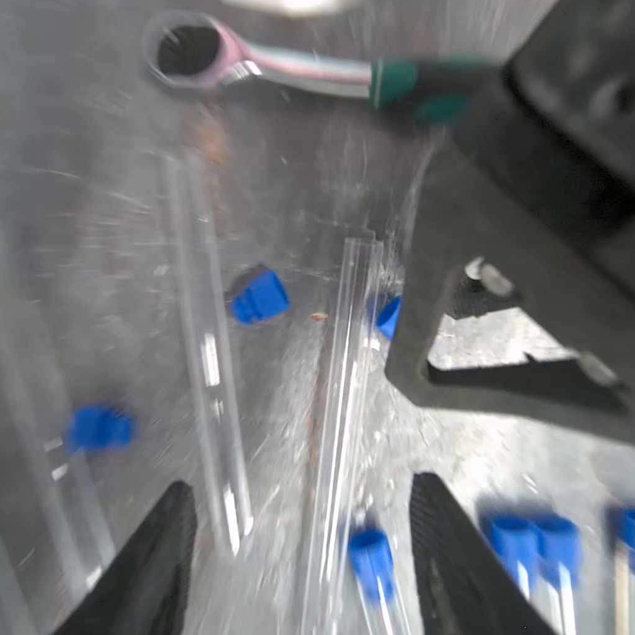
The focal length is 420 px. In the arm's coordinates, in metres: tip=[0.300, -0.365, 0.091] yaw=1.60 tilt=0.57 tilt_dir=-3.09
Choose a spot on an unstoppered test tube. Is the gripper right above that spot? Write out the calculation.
Unstoppered test tube: pixel (335, 401)
Going straight down, the gripper lands at: (301, 426)
Gap right in the image ~ 0.014 m
Gap up in the image ~ 0.010 m
Image right, in the arm's axes = (cos(yaw), sin(yaw)) = (cos(1.60), sin(1.60)) = (-0.029, 1.000)
Image up, in the arm's axes = (-sin(yaw), cos(yaw)) = (-1.000, -0.029)
Move = gap right * image right + gap up * image up = 0.014 * (-0.029, 1.000) + 0.010 * (-1.000, -0.029) = (-0.010, 0.014) m
Goal = tip + move = (0.300, -0.365) + (-0.010, 0.014) = (0.290, -0.351) m
Length of the move = sqrt((-0.010)**2 + 0.014**2) = 0.017 m
Lined up (within 0.02 m)? 0.017 < 0.02, so yes
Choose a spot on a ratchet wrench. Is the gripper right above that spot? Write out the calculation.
Ratchet wrench: pixel (277, 67)
Going straight down, the gripper lands at: (301, 426)
Gap right in the image ~ -0.008 m
Gap up in the image ~ 0.134 m
Image right, in the arm's axes = (cos(yaw), sin(yaw)) = (cos(1.60), sin(1.60)) = (-0.029, 1.000)
Image up, in the arm's axes = (-sin(yaw), cos(yaw)) = (-1.000, -0.029)
Move = gap right * image right + gap up * image up = -0.008 * (-0.029, 1.000) + 0.134 * (-1.000, -0.029) = (-0.134, -0.012) m
Goal = tip + move = (0.300, -0.365) + (-0.134, -0.012) = (0.166, -0.377) m
Length of the move = sqrt((-0.134)**2 + (-0.012)**2) = 0.135 m
Lined up (within 0.02 m)? 0.135 >= 0.02, so no
